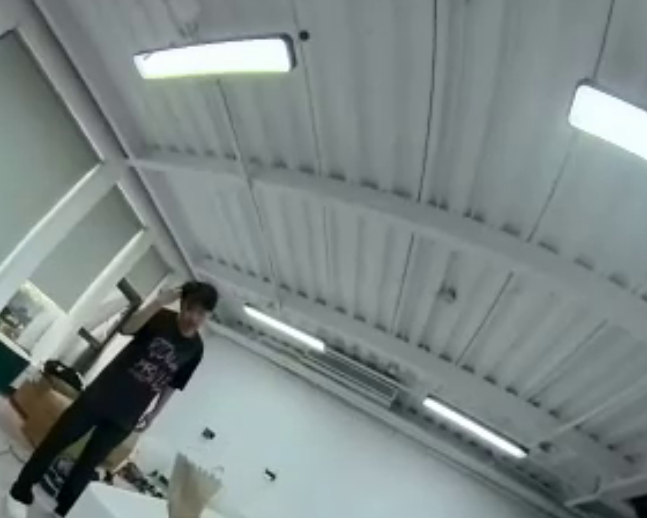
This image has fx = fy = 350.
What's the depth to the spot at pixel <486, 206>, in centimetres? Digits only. 220.6
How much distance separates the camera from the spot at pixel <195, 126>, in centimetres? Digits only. 282.2
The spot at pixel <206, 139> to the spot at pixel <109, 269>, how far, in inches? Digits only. 72.6
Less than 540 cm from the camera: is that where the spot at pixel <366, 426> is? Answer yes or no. yes
